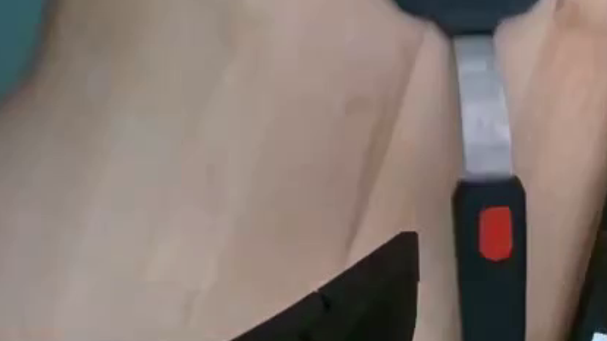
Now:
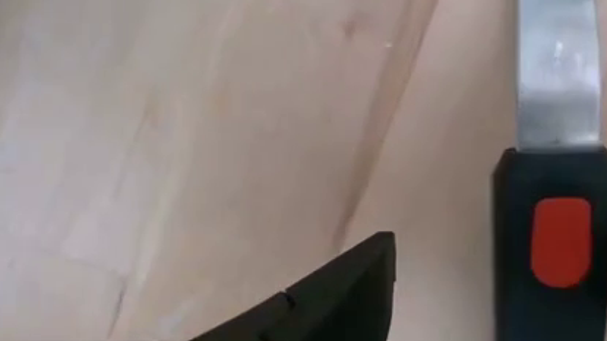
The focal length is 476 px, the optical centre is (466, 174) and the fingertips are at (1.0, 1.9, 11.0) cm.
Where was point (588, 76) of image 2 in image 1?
[503, 133]
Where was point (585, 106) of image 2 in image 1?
[503, 153]
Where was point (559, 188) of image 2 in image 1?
[492, 201]
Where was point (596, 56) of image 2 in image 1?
[506, 120]
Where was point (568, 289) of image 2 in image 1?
[501, 261]
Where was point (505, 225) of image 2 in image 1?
[461, 227]
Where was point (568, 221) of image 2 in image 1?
[499, 221]
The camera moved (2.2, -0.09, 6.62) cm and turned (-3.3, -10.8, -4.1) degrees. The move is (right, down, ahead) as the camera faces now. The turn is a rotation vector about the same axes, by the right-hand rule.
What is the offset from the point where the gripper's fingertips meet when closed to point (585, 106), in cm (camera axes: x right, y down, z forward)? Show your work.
Same point in image 1: (503, 153)
Lens distortion: small, but the point shifts too little to triangulate reliably
Estimated depth ≈ 10.2 cm
Right of the camera = (x − centre x) × depth ÷ focal length = (585 − 466) × 10.2 ÷ 476 = 2.5 cm
Down from the camera = (y − centre y) × depth ÷ focal length = (106 − 174) × 10.2 ÷ 476 = -1.5 cm
Offset = (right, down, depth) − fingertips = (2.5, -1.5, 10.2) − (1.0, 1.9, 11.0) = (1.5, -3.4, -0.8) cm
Between the fingers? no
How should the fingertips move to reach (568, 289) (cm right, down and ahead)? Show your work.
Same point in image 1: (501, 261)
Lens distortion: small
Corrected for the turn = (501, 261) rotated by (3.3, 10.8, 4.1) degrees = (587, 241)
Disparity in y = 241 − 289 = -48 px
Pixels from centre = 241 − 174 = 67 px
Depth = (focal length × move down − pixels from centre × move ahead) ÷ disparity = (476 × (-0.09) − 67 × 6.62) ÷ (-48) = (-42.84 − 443.54) ÷ (-48) = -486.38 ÷ (-48) = 10.1 cm
Right of the camera = (x − centre x) × depth ÷ focal length = (568 − 466) × 10.1 ÷ 476 = 2.2 cm
Down from the camera = (y − centre y) × depth ÷ focal length = (289 − 174) × 10.1 ÷ 476 = 2.4 cm
Offset = (right, down, depth) − fingertips = (2.2, 2.4, 10.1) − (1.0, 1.9, 11.0) = (1.2, 0.5, -0.9) cm
Between the fingers? yes
